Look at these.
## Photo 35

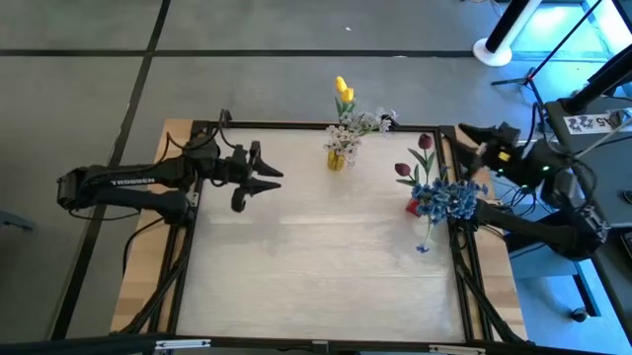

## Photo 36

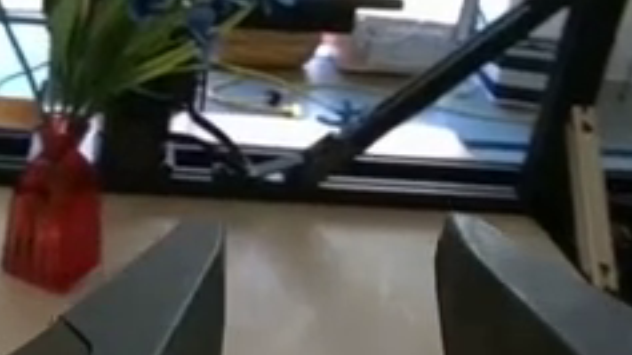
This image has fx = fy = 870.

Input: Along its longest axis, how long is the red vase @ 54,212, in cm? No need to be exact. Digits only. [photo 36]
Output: 12
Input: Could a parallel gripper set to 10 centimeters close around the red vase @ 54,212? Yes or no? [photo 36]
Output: Yes
